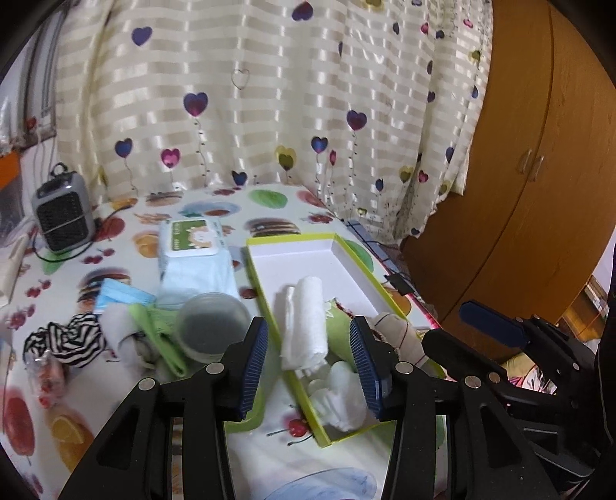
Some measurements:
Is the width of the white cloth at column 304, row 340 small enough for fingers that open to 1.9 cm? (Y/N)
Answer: N
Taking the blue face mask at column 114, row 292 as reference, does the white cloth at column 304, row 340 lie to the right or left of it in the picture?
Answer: right
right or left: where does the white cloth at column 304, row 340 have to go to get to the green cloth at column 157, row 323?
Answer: left
